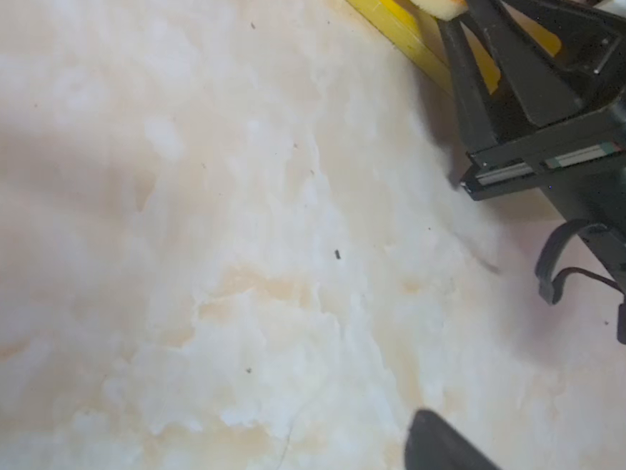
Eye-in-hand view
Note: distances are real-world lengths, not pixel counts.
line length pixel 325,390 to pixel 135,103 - 0.132 m
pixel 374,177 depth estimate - 0.256 m
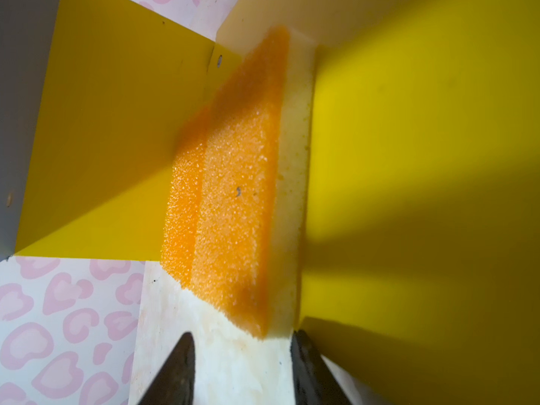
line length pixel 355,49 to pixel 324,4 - 0.033 m
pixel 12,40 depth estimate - 0.107 m
